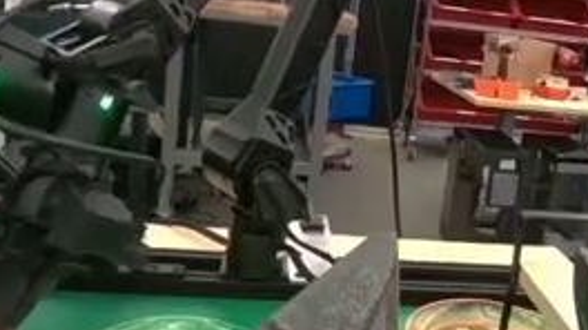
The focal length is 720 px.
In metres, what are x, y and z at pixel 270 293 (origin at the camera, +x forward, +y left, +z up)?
(0.682, 0.018, -0.118)

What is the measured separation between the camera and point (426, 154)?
4.009m

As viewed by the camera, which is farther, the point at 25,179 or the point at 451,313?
the point at 451,313

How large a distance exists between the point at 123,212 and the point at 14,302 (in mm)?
95

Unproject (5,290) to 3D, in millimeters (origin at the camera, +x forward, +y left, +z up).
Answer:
(545, 198, -88)

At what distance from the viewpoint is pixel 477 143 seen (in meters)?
2.939

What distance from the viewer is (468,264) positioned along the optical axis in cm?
75.7

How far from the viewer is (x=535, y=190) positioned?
280.6 centimetres

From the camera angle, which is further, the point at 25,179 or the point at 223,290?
the point at 223,290

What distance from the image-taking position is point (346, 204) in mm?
3286

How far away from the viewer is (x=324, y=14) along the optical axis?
26.77 inches

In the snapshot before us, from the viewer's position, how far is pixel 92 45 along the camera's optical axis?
1.806 feet

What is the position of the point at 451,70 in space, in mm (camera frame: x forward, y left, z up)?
(3661, -822, 492)

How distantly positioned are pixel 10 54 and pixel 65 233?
13.1 cm

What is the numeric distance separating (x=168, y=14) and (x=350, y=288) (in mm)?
513

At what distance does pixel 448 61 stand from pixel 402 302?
10.426 ft

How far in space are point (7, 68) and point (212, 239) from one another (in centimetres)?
29.9

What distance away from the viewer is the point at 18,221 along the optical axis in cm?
53.7

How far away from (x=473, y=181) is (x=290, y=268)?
2.291m

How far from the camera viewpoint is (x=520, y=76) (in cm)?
307.8
